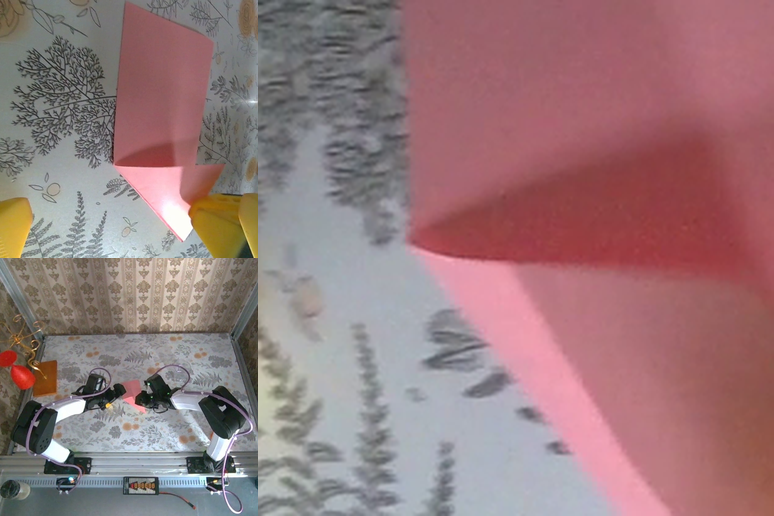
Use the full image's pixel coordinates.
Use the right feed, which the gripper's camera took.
| pixel (x=546, y=30) z-depth (centimetres) | 13.0 |
| camera range to pixel (x=551, y=13) (centimetres) | 12.9 |
| dist pixel (x=661, y=450) to pixel (x=514, y=374) (centimetres) | 2.8 |
| pixel (x=549, y=215) depth from viewpoint (centimetres) | 13.3 |
